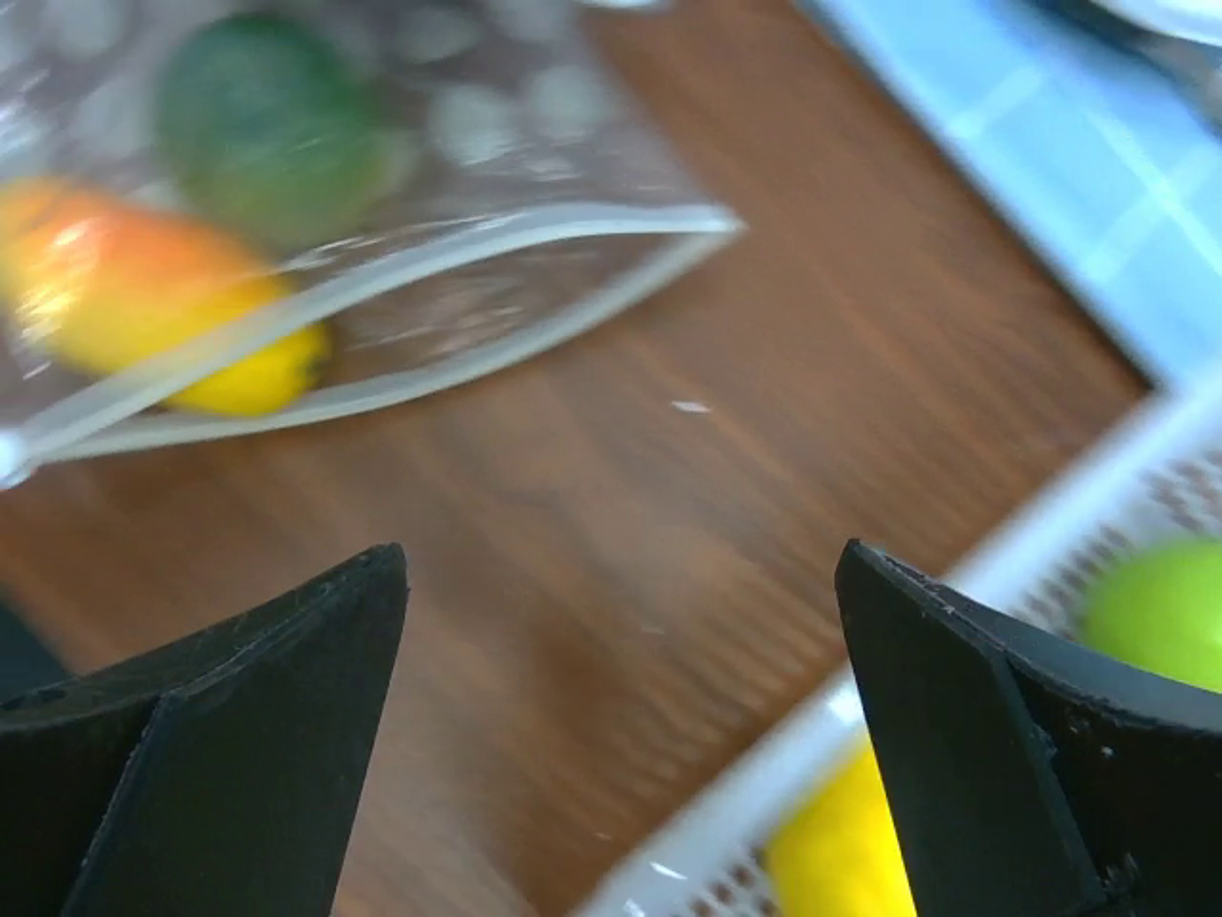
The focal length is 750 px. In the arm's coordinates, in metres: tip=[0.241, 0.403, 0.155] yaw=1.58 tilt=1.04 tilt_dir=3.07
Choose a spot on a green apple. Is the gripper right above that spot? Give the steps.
Green apple: at (1156, 606)
Where the gripper would land: (569, 575)
Error right in the image ≈ 0.206 m
Error up in the image ≈ -0.012 m
Image right, in the arm's axes = (cos(yaw), sin(yaw)) = (cos(1.58), sin(1.58)) = (-0.009, 1.000)
Image up, in the arm's axes = (-sin(yaw), cos(yaw)) = (-1.000, -0.009)
Move = error right × image right + error up × image up = 0.206 × (-0.009, 1.000) + (-0.012) × (-1.000, -0.009) = (0.010, 0.206) m
Goal = tip + move = (0.241, 0.403) + (0.010, 0.206) = (0.251, 0.609) m
Distance to move = √(0.010² + 0.206²) = 0.206 m
Lined up (within 0.02 m)? 0.206 ≥ 0.02, so no
